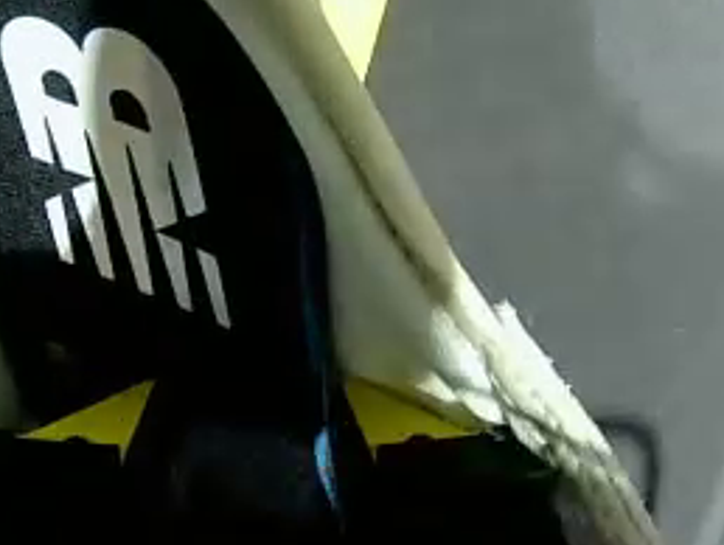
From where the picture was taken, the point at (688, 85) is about 17.6 cm away.
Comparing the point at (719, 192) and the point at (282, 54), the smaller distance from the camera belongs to the point at (282, 54).
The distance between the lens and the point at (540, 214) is 17.5 cm.
